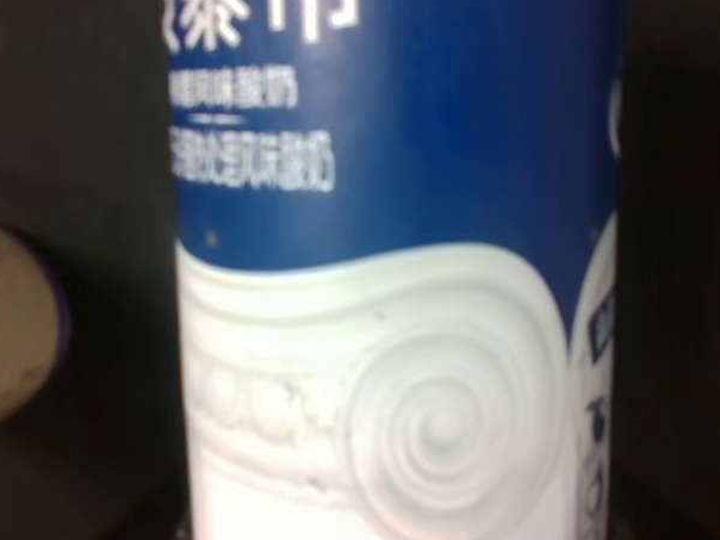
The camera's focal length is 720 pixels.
**If I'm looking through this camera, how far away is pixel (5,486)? In centimetres, please. Digits only.**
24.4

**pixel (650,340) further than 50 cm from cam
Answer yes or no.**
No.

**What's the distance between pixel (156,69) and pixel (141,117)? In centimetres, please. Digits only.**
1.6

**Based on this photo, what's the distance between pixel (634,171) and pixel (644,340)? In centimetres, please. Digits only.**
5.3

**How far is pixel (668,280) away from pixel (5,486)? In centimetres, please. Digits only.**
22.7

**What's the depth to pixel (156,69)? In centimetres, please. Digits only.**
23.1

**Compute the depth of pixel (644,340) in camera coordinates. In centimetres, please. Digits only.**
22.7

